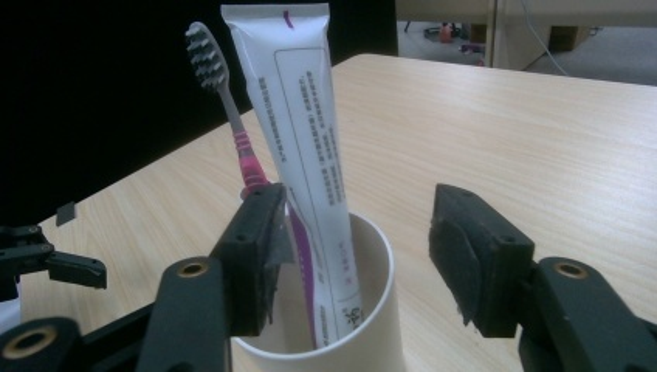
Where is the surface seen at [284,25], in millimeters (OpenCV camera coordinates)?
(-17, -64, 133)

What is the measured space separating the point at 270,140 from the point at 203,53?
0.202 feet

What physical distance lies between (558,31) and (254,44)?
7.800 feet

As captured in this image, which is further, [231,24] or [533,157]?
[533,157]

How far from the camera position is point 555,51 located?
1.905 m

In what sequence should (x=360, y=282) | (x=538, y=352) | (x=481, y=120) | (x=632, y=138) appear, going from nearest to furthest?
(x=538, y=352), (x=360, y=282), (x=632, y=138), (x=481, y=120)

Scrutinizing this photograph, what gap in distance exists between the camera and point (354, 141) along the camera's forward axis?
1.292ft

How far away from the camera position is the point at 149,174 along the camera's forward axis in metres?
0.438

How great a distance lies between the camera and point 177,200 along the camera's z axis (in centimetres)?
37.8

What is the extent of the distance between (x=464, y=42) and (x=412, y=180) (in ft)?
7.814

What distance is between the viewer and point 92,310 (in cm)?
28.0

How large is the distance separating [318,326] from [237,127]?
112mm

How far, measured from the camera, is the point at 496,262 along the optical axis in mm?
69

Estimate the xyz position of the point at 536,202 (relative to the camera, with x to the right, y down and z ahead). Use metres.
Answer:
(0.166, 0.012, 0.265)

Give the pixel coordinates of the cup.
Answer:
(369,309)

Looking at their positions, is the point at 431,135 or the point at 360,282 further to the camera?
the point at 431,135

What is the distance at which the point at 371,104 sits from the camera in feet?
1.489

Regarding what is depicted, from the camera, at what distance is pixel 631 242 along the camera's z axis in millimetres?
221
